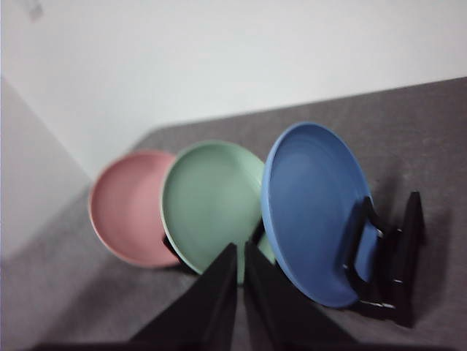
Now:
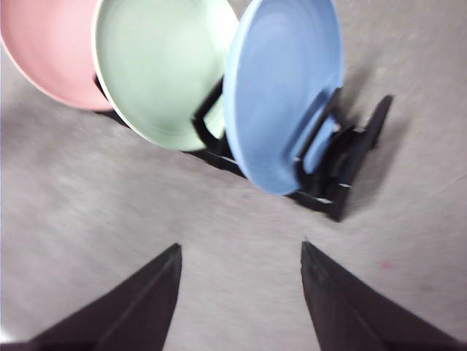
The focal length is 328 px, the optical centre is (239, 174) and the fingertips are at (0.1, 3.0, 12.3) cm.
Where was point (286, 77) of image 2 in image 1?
[317, 197]
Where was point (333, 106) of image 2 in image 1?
[368, 212]
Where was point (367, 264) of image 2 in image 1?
out of view
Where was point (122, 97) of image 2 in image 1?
[187, 248]
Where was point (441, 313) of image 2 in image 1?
out of view
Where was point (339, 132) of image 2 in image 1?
[384, 236]
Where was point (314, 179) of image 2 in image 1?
[371, 286]
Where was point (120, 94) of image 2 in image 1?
[185, 246]
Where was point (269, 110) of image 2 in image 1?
[310, 227]
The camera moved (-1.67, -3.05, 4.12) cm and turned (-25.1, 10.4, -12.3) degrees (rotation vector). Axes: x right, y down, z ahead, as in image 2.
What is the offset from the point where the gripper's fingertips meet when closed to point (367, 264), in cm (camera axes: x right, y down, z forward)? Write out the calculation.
Same point in image 1: out of view, so can't triangulate
Estimated depth ~ 32.0 cm
Right of the camera = (x - centre x) * depth / focal length = (367 - 239) * 32.0 / 328 = 12.5 cm
Down from the camera = (y - centre y) * depth / focal length = (264 - 174) * 32.0 / 328 = 8.8 cm
Offset = (right, down, depth) - fingertips = (12.5, 8.8, 32.0) - (0.1, 3.0, 12.3) = (12.4, 5.8, 19.7) cm
If I closed now, would that point be between the fingertips? no
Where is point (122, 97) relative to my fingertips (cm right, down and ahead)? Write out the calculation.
Same point in image 1: (187, 248)
Lens distortion: small, but the parallax is too slight for a reliable depth
Estimated depth ~ 33.3 cm
Right of the camera = (x - centre x) * depth / focal length = (122 - 239) * 33.3 / 328 = -11.9 cm
Down from the camera = (y - centre y) * depth / focal length = (97 - 174) * 33.3 / 328 = -7.8 cm
Offset = (right, down, depth) - fingertips = (-11.9, -7.8, 33.3) - (0.1, 3.0, 12.3) = (-12.0, -10.8, 21.0) cm
If I closed now, would that point be between the fingertips? no
